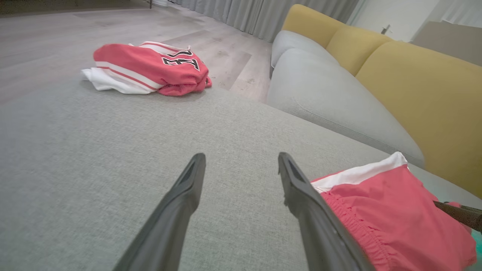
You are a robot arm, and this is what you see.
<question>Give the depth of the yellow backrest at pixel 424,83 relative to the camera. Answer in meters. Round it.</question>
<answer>0.83</answer>
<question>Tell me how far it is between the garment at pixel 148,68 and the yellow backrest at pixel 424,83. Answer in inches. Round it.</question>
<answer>45</answer>
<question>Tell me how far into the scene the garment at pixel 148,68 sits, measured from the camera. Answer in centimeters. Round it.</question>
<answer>29</answer>
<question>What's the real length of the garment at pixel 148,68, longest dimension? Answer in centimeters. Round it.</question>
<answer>19</answer>
